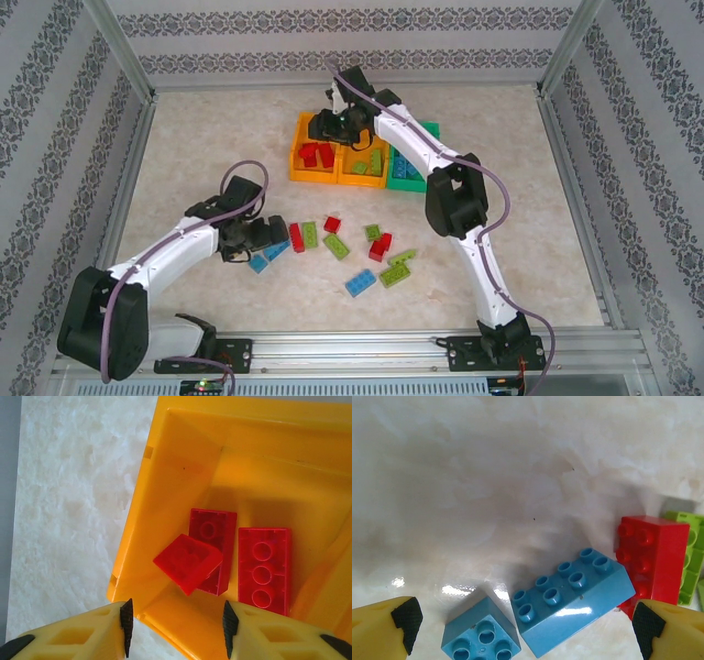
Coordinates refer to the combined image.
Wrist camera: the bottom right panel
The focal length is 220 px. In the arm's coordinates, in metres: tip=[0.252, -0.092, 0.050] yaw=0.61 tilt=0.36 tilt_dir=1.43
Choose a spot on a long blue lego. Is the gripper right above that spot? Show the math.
Long blue lego: at (571, 599)
Where the gripper would land: (509, 573)
Offset right in the picture ≈ 0.027 m
Offset up in the picture ≈ -0.005 m
Picture right, in the arm's axes = (cos(yaw), sin(yaw)) = (cos(0.61), sin(0.61)) = (0.820, 0.573)
Picture up, in the arm's axes = (-sin(yaw), cos(yaw)) = (-0.573, 0.820)
Move = offset right * picture right + offset up * picture up = 0.027 * (0.820, 0.573) + (-0.005) * (-0.573, 0.820) = (0.025, 0.011) m
Goal = tip + move = (0.252, -0.092) + (0.025, 0.011) = (0.277, -0.081) m
Length of the move = sqrt(0.025^2 + 0.011^2) = 0.027 m
Lined up (within 0.02 m)? 0.027 >= 0.02, so no
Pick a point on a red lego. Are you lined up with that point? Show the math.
Red lego: at (652, 558)
Where the gripper would land: (509, 573)
Offset right in the picture ≈ 0.075 m
Offset up in the picture ≈ 0.013 m
Picture right, in the arm's axes = (cos(yaw), sin(yaw)) = (cos(0.61), sin(0.61)) = (0.820, 0.573)
Picture up, in the arm's axes = (-sin(yaw), cos(yaw)) = (-0.573, 0.820)
Move = offset right * picture right + offset up * picture up = 0.075 * (0.820, 0.573) + 0.013 * (-0.573, 0.820) = (0.054, 0.054) m
Goal = tip + move = (0.252, -0.092) + (0.054, 0.054) = (0.306, -0.038) m
Length of the move = sqrt(0.054^2 + 0.054^2) = 0.076 m
Lined up (within 0.02 m)? 0.076 >= 0.02, so no
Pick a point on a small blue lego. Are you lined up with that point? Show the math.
Small blue lego: at (480, 635)
Where the gripper would land: (509, 573)
Offset right in the picture ≈ -0.020 m
Offset up in the picture ≈ -0.024 m
Picture right, in the arm's axes = (cos(yaw), sin(yaw)) = (cos(0.61), sin(0.61)) = (0.820, 0.573)
Picture up, in the arm's axes = (-sin(yaw), cos(yaw)) = (-0.573, 0.820)
Move = offset right * picture right + offset up * picture up = -0.020 * (0.820, 0.573) + (-0.024) * (-0.573, 0.820) = (-0.003, -0.031) m
Goal = tip + move = (0.252, -0.092) + (-0.003, -0.031) = (0.249, -0.123) m
Length of the move = sqrt((-0.003)^2 + (-0.031)^2) = 0.031 m
Lined up (within 0.02 m)? 0.031 >= 0.02, so no
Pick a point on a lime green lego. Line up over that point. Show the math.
Lime green lego: at (693, 555)
Where the gripper would land: (509, 573)
Offset right in the picture ≈ 0.126 m
Offset up in the picture ≈ 0.006 m
Picture right, in the arm's axes = (cos(yaw), sin(yaw)) = (cos(0.61), sin(0.61)) = (0.820, 0.573)
Picture up, in the arm's axes = (-sin(yaw), cos(yaw)) = (-0.573, 0.820)
Move = offset right * picture right + offset up * picture up = 0.126 * (0.820, 0.573) + 0.006 * (-0.573, 0.820) = (0.100, 0.077) m
Goal = tip + move = (0.252, -0.092) + (0.100, 0.077) = (0.352, -0.015) m
Length of the move = sqrt(0.100^2 + 0.077^2) = 0.126 m
Already lined up (within 0.02 m)? 0.126 >= 0.02, so no
